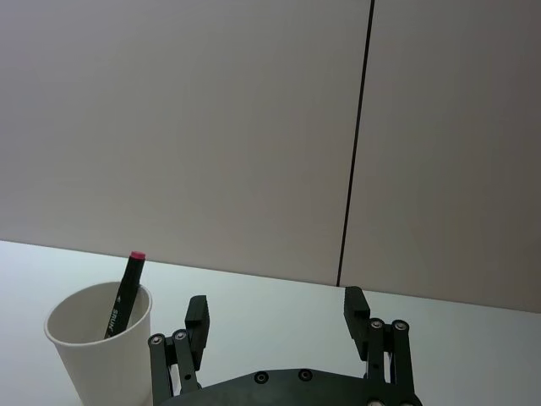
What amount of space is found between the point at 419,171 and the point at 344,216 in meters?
0.139

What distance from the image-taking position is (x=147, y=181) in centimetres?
59.9

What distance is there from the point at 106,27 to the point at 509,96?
60.7 centimetres

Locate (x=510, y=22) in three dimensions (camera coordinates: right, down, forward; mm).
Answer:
(312, -237, 432)

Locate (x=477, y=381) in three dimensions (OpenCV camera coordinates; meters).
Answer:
(0.284, 0.246, 0.455)

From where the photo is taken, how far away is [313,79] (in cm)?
49.5

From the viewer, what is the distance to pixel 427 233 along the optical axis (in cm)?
55.2

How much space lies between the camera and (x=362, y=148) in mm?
520

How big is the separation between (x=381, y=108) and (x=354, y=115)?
4.0 centimetres

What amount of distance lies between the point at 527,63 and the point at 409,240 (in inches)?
11.80

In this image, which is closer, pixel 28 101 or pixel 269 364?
pixel 269 364

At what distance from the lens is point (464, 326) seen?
537 mm

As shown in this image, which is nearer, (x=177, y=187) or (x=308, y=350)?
(x=308, y=350)

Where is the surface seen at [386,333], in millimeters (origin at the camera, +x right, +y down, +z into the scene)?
(48, 54, 138)

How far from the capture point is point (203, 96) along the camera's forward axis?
1.734 feet

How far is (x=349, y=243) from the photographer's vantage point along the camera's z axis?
58.1 centimetres

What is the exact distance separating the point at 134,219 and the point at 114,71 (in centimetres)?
26.4

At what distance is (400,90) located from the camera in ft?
1.580

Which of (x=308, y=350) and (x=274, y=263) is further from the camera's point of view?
(x=274, y=263)

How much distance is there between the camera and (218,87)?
519 mm

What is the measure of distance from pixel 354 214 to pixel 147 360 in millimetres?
375
